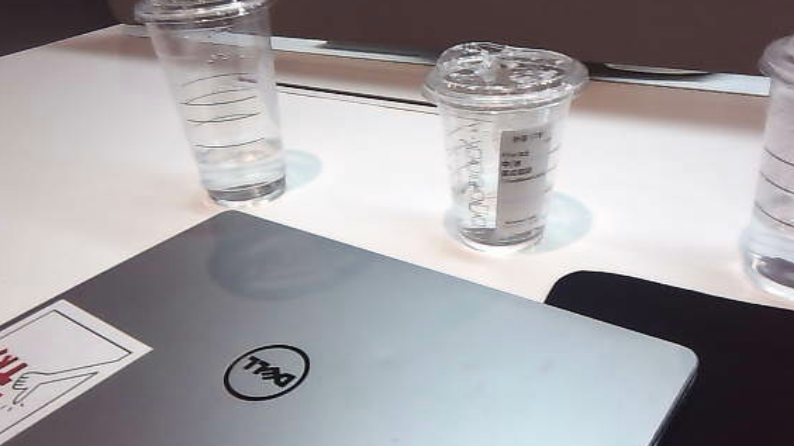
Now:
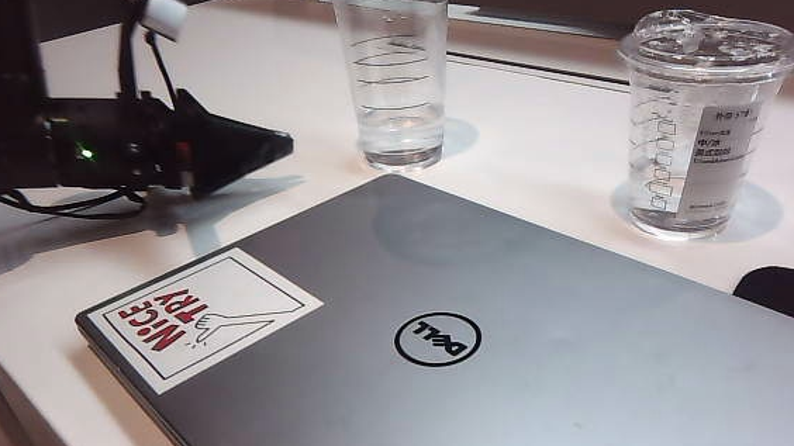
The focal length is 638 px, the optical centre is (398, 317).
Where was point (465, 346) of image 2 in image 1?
[293, 376]
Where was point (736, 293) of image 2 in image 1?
[547, 299]
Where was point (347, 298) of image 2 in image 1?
[176, 342]
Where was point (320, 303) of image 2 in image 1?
[148, 348]
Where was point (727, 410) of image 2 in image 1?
[527, 408]
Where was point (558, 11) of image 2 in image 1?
[396, 43]
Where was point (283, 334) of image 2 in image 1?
[107, 385]
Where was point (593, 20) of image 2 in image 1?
[429, 50]
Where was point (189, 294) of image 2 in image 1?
[7, 354]
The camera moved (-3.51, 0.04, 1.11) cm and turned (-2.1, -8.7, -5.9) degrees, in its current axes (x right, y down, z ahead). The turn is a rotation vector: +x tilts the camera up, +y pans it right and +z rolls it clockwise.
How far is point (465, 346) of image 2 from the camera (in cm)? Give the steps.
Same point in image 1: (293, 376)
Lens distortion: small
With the camera's turn undone = (293, 376) rotated by (2.1, 8.7, 5.9) degrees = (387, 346)
Shift in x = 387 - 465 = -78 px
Pixels from centre = 387 - 398 = -11 px
Depth = (focal length * move right - pixels from centre * move ahead) / shift = (638 * (-3.51) - (-11) * 1.11) / (-78) = (-2239.38 - (-12.21)) / (-78) = -2227.17 / (-78) = 28.6 cm
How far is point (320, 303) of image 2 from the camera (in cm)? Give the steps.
Same point in image 1: (148, 348)
Lens distortion: small
With the camera's turn undone = (148, 348) rotated by (2.1, 8.7, 5.9) degrees = (254, 304)
Shift in x = 254 - 320 = -66 px
Pixels from centre = 254 - 398 = -144 px
Depth = (focal length * move right - pixels from centre * move ahead) / shift = (638 * (-3.51) - (-144) * 1.11) / (-66) = (-2239.38 - (-159.84)) / (-66) = -2079.54 / (-66) = 31.5 cm
